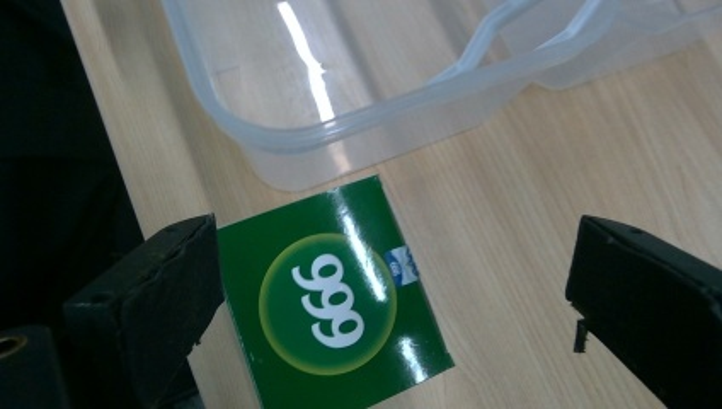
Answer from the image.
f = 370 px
From where this photo was taken, how far away is the spot at (92,212) in centimeters? Format: JSON Answer: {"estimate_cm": 26.6}
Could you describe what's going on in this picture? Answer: A wrist or gripper camera looks down at a light wood-grain table, with dark gripper fingers showing at the left and right edges. A shiny green box with a round emblem and white numerals lies between them, and a clear plastic container sits behind it. The area to the far left is very dark.
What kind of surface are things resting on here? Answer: They're on a light tabletop with a wood-grain look.
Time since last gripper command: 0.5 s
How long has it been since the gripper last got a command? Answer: 0.5 seconds
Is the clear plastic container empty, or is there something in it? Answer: The part of it that's in view looks empty.
